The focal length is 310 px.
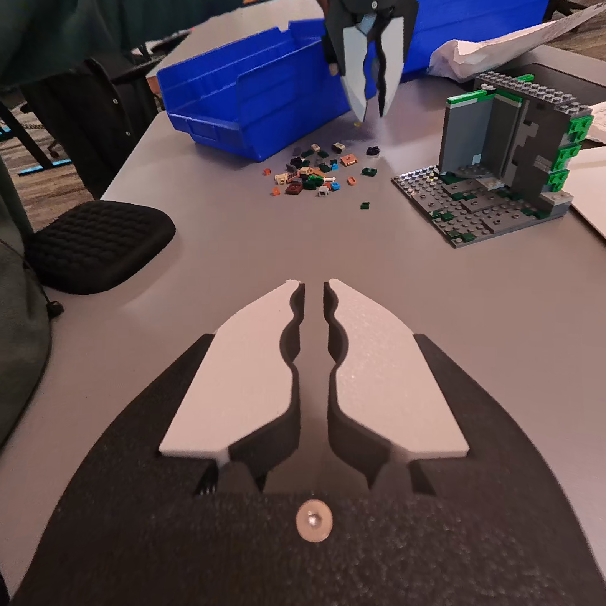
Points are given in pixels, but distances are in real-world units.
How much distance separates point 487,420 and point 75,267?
35.2 centimetres

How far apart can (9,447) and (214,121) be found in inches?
16.08

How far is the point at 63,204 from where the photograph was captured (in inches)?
93.35

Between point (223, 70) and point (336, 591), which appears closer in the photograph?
point (336, 591)

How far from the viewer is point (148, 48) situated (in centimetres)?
142.1

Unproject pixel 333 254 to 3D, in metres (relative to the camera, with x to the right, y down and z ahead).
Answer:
(0.028, -0.043, 0.273)

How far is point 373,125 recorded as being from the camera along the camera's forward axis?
44.1 cm

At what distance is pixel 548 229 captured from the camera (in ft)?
0.791

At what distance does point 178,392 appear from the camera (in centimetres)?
7.7

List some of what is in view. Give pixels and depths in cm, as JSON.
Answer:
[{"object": "blue bin", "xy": [256, 94], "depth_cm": 37.3}, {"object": "black padded armrest", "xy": [97, 246], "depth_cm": 31.8}]

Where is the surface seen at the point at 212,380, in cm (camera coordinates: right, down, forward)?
(-2.3, 2.0, 8.0)

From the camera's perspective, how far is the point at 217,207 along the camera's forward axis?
1.216 ft

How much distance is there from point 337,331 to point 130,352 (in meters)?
0.206

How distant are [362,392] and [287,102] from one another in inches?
17.30

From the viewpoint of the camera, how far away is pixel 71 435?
20.5 cm

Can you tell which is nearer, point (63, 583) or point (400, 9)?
point (63, 583)

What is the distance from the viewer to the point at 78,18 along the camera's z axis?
33.5 centimetres

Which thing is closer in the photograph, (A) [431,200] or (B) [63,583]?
(B) [63,583]
